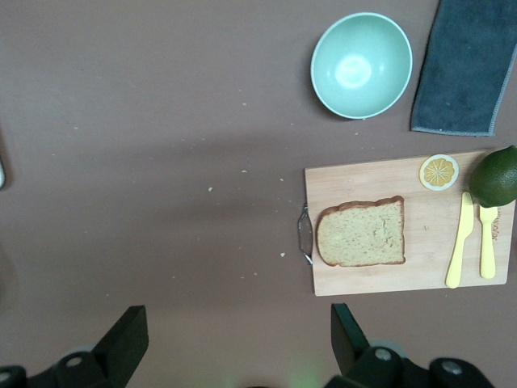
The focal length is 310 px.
**Question:** Determine whether the brown wholemeal bread slice is narrower than 12 inches.
**Answer:** yep

**Question:** Estimate the true distance between the brown wholemeal bread slice @ x=359, y=234 and the cutting board @ x=431, y=217. Say it as you would aloud.
**Answer:** five inches

